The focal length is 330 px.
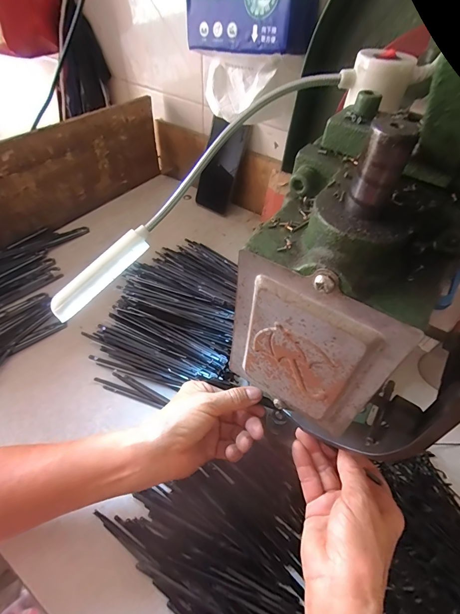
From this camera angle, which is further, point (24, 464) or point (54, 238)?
point (54, 238)

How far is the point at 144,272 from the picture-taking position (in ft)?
1.63

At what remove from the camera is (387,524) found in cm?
23.7

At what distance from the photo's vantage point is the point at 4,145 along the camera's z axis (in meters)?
0.46

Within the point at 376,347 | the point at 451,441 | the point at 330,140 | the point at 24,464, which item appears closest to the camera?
the point at 376,347

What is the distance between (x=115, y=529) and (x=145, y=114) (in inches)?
25.69

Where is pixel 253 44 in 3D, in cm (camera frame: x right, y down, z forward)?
(2.8, -32.2, 40.1)

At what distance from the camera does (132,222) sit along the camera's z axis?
0.68 meters

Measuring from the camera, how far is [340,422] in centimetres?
20.4

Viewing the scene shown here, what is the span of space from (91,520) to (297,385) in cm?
25.0

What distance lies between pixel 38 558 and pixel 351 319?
33.2 centimetres

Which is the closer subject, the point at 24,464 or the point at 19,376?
the point at 24,464

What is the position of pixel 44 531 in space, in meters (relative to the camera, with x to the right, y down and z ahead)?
(-0.167, 0.202, 0.294)

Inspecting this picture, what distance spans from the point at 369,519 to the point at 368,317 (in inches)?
6.85

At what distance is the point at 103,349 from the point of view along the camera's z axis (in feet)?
1.37

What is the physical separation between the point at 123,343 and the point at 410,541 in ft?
1.20

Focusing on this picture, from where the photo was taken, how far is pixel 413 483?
32.5 centimetres

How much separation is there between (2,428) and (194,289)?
0.902 feet

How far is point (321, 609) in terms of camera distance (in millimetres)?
213

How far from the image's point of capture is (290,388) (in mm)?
206

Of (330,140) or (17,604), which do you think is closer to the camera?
(330,140)

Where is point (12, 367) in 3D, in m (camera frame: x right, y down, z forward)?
(-0.265, 0.074, 0.397)

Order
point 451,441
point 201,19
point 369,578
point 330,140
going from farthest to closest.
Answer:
point 201,19 > point 451,441 > point 369,578 > point 330,140
